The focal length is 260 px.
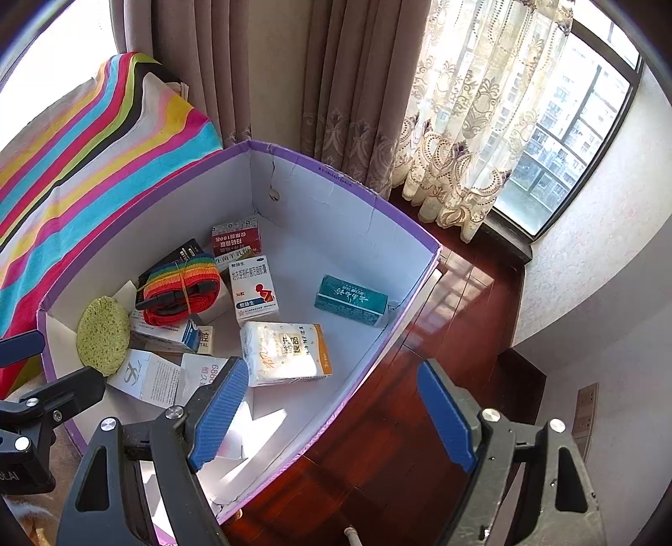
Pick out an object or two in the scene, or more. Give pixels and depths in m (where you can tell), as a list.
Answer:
- purple-rimmed cardboard box (420,239): 0.210 m
- teal carton (350,299): 0.259 m
- rolled rainbow strap (182,286): 0.187 m
- lace curtain (482,105)
- tissue pack (285,353): 0.207 m
- round green sponge (103,334)

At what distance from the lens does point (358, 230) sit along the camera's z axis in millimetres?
254

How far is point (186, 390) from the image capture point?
18.6 centimetres

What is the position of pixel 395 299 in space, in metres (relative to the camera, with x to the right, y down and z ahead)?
(0.069, 0.009, 0.273)

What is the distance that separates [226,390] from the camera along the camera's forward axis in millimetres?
84

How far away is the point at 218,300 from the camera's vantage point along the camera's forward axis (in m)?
0.233

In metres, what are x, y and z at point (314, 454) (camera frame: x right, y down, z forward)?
(-0.047, 0.468, 0.633)

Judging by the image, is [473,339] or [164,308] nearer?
[164,308]

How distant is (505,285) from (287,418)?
1169 millimetres

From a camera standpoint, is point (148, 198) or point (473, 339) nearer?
point (148, 198)

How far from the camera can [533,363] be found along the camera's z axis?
0.740 m

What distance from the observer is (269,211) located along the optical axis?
324 millimetres

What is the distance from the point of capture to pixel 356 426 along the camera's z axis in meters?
0.687

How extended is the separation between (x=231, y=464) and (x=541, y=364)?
104.4cm

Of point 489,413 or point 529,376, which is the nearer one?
point 489,413

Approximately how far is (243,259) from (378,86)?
69.0 centimetres

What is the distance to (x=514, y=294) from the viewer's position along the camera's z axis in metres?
0.959

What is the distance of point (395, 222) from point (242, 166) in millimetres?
191
